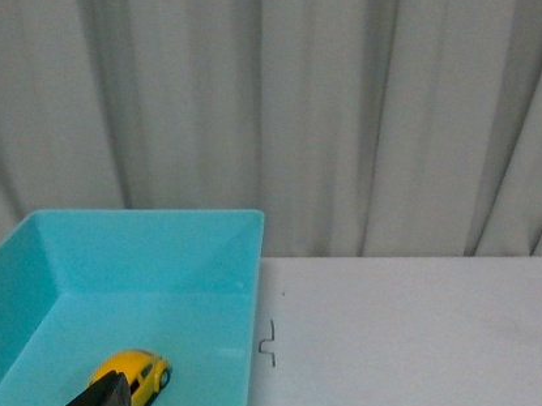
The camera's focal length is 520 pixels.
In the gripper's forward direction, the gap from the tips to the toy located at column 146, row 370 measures 23.5 centimeters.
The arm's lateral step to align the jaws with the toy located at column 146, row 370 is 11.6 centimeters to the left.
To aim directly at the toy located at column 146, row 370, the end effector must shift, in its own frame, down.
